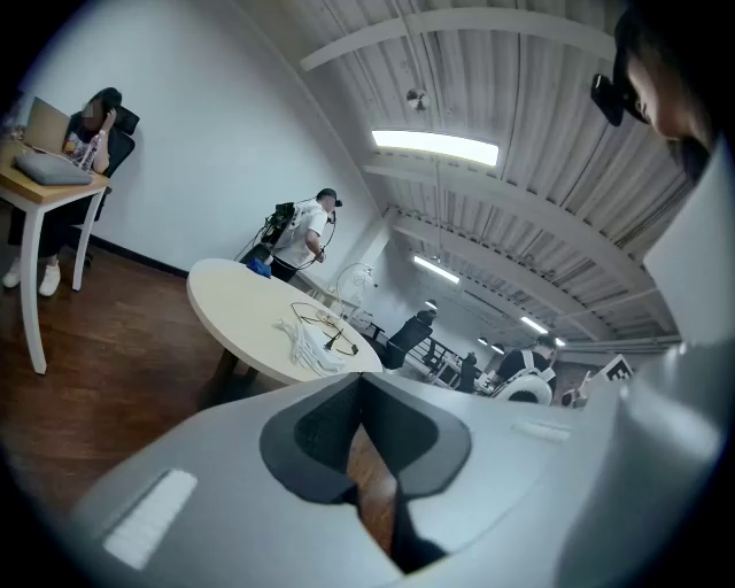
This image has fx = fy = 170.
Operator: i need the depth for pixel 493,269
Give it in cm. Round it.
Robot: 255
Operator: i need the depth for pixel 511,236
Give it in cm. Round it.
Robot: 204
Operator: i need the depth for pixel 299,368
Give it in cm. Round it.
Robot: 38
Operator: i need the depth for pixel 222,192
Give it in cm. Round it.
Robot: 122
